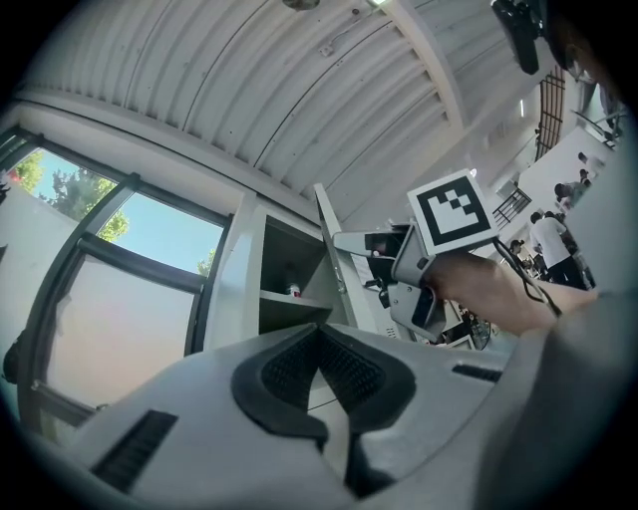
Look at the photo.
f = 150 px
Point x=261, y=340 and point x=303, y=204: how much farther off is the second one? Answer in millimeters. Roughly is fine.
1402
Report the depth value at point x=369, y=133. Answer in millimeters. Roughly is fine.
1147
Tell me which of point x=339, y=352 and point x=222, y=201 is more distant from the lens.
point x=222, y=201
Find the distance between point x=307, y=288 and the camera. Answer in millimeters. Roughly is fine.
594
